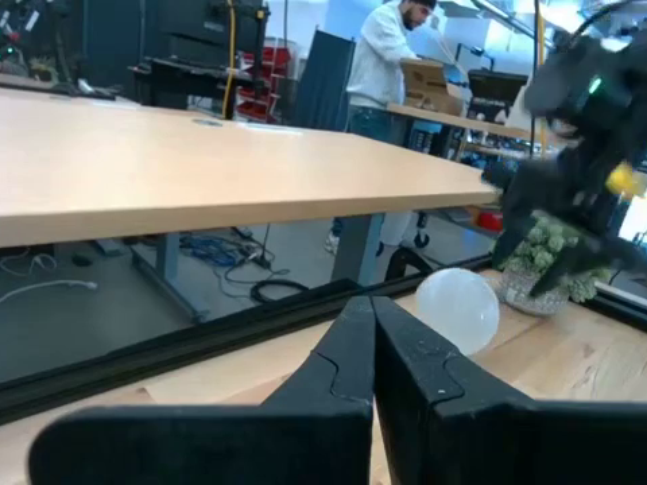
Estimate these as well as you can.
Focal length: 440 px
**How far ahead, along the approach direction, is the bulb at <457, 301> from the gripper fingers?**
About 13.2 inches

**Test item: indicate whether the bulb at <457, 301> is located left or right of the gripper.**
Right

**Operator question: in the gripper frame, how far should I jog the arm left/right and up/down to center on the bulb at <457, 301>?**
4.9 inches right; 6.5 inches down

